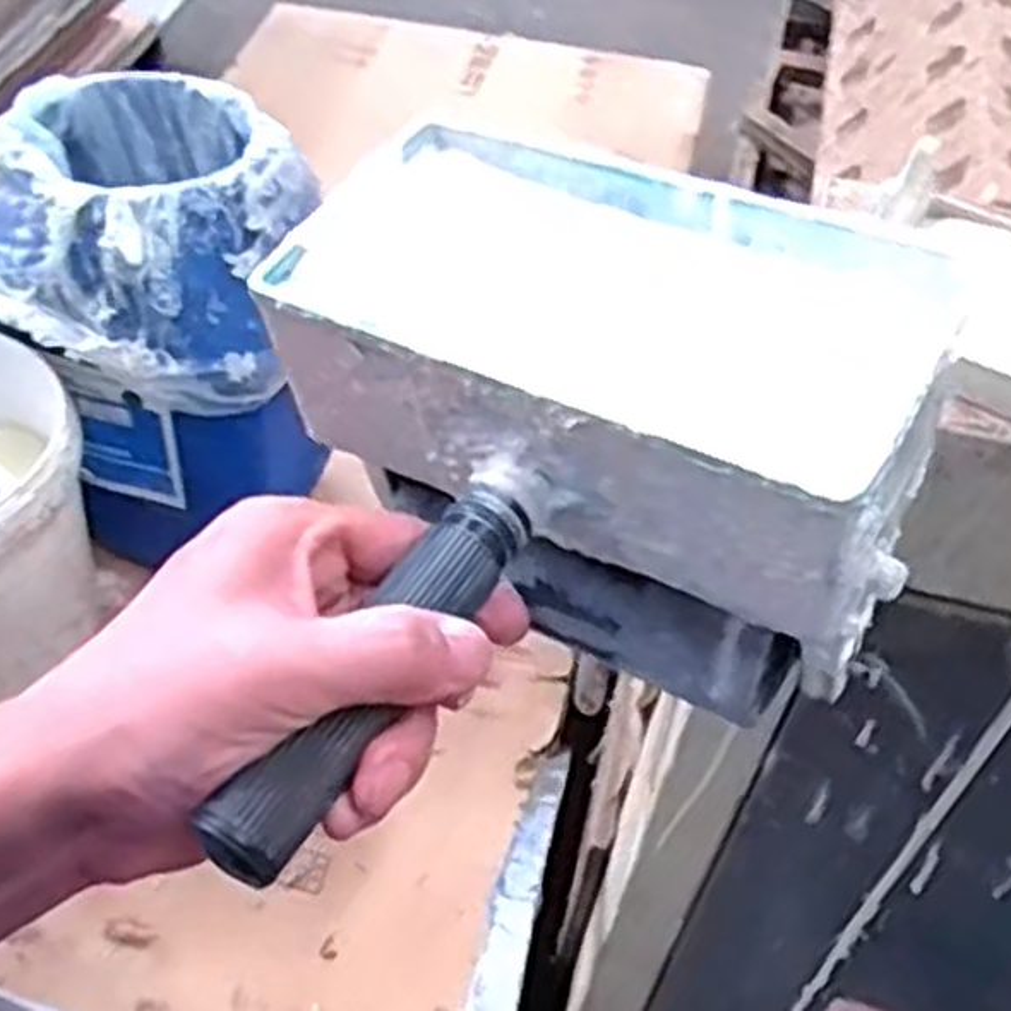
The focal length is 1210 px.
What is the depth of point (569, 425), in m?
0.286
